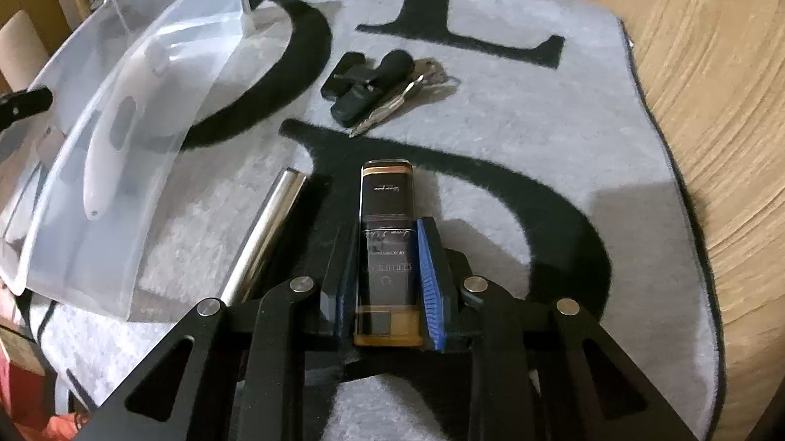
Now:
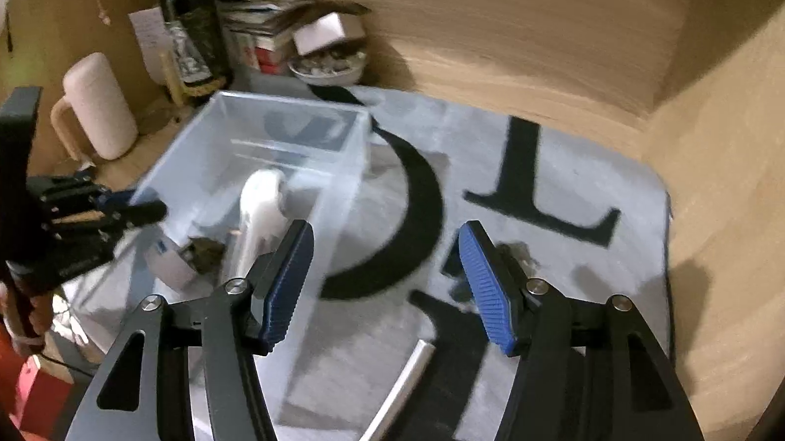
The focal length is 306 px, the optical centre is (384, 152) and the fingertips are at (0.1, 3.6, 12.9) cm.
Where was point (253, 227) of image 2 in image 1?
[121, 88]
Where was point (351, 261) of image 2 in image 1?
[219, 105]
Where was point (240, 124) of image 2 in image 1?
[131, 19]
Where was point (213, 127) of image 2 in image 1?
[105, 25]
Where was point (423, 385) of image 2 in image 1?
[296, 239]
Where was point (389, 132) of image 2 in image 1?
out of view
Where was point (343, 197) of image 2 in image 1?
[222, 53]
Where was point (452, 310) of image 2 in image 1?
[336, 136]
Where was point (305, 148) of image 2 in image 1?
[189, 22]
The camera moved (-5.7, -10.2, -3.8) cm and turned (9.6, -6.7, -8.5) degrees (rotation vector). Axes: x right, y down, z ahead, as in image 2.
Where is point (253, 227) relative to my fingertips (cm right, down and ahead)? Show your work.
Same point in image 1: (121, 88)
Lens distortion: too large to triangulate
Estimated depth ≈ 21.3 cm
Right of the camera ≈ -10.0 cm
Down from the camera ≈ 5.7 cm
From the fingertips = (right, down, depth) - fingertips = (-10.0, 5.7, 21.3) - (0.1, 3.6, 12.9) = (-10.1, 2.1, 8.4) cm
Between the fingers? no
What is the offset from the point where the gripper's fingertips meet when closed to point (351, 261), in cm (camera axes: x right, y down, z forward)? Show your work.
Same point in image 1: (219, 105)
Lens distortion: too large to triangulate
Estimated depth ≈ 23.4 cm
Right of the camera ≈ -2.7 cm
Down from the camera ≈ 8.7 cm
From the fingertips = (right, down, depth) - fingertips = (-2.7, 8.7, 23.4) - (0.1, 3.6, 12.9) = (-2.8, 5.1, 10.5) cm
Between the fingers? no
